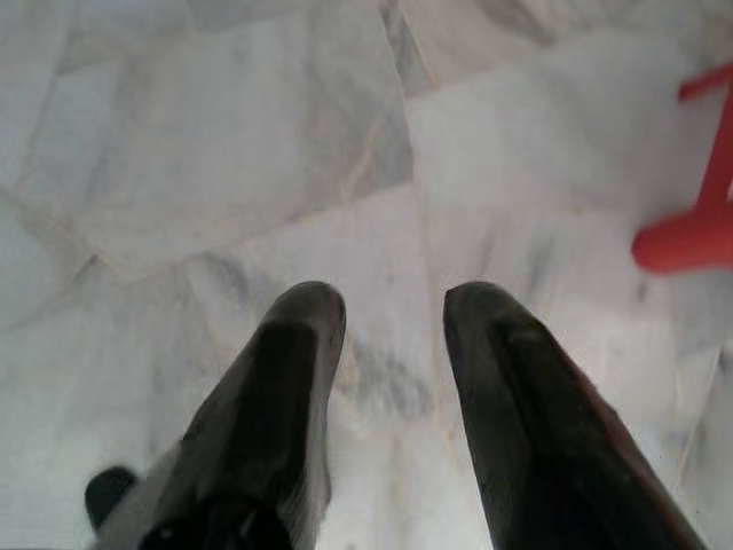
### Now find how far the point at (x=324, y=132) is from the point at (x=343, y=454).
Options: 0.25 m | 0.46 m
0.46 m

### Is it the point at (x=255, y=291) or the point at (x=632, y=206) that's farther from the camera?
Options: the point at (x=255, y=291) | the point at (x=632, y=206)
the point at (x=632, y=206)

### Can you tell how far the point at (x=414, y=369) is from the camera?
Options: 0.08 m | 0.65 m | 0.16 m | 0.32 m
0.65 m

